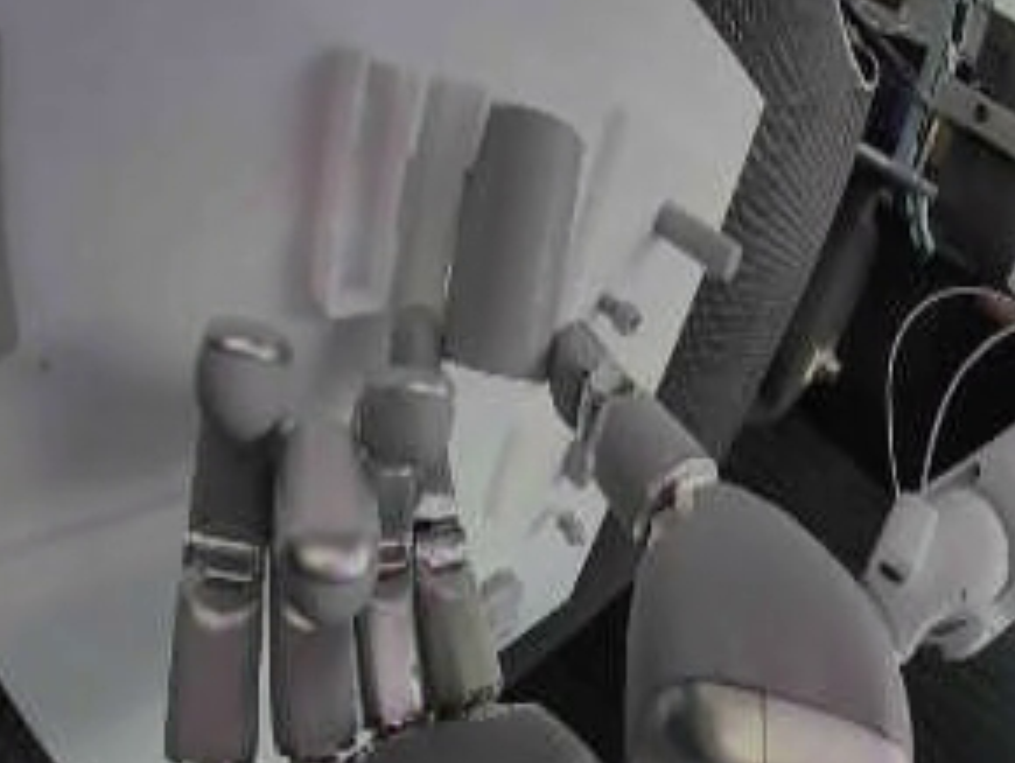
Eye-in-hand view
To grasp the grey cylinder @ x=516, y=239, what opening width is needed? Round it. Answer: 0.03m
How far away does the grey cylinder @ x=516, y=239 sit from the point where this was shot? Round it. Answer: 0.12m
